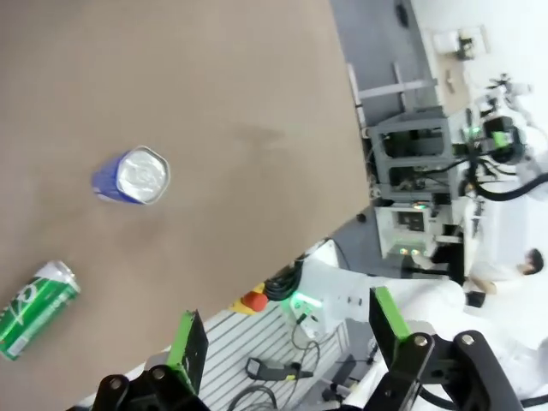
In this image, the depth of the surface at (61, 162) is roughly 31.4 centimetres.
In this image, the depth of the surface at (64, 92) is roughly 30.7 centimetres.
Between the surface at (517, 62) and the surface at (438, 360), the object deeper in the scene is the surface at (517, 62).
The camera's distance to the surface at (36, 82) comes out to 27.6 centimetres.
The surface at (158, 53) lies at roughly 40.0 centimetres from the camera.
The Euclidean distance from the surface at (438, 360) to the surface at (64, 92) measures 43.1 centimetres.
